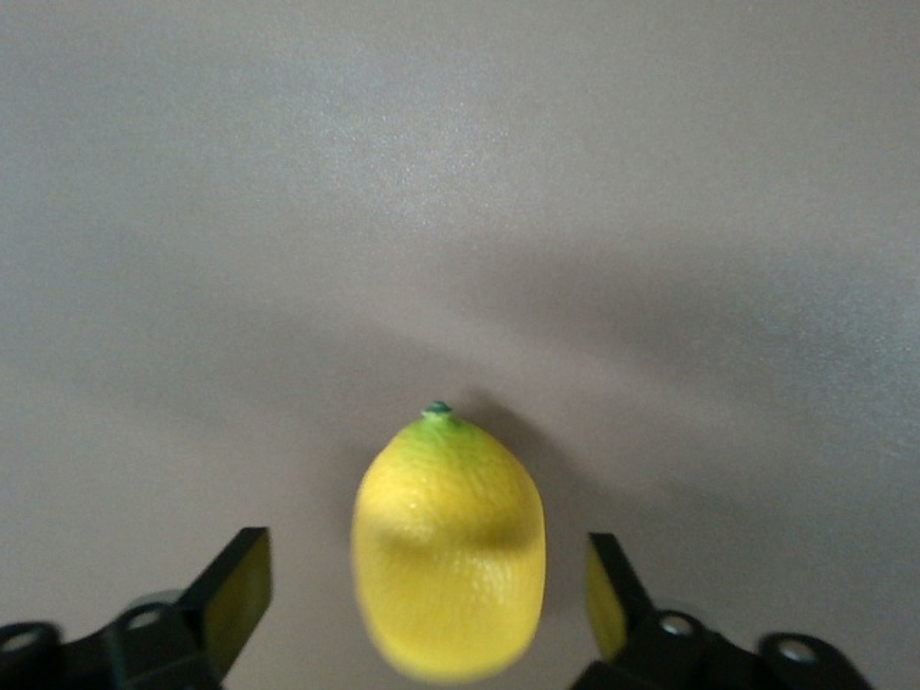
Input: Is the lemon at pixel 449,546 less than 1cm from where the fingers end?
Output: No
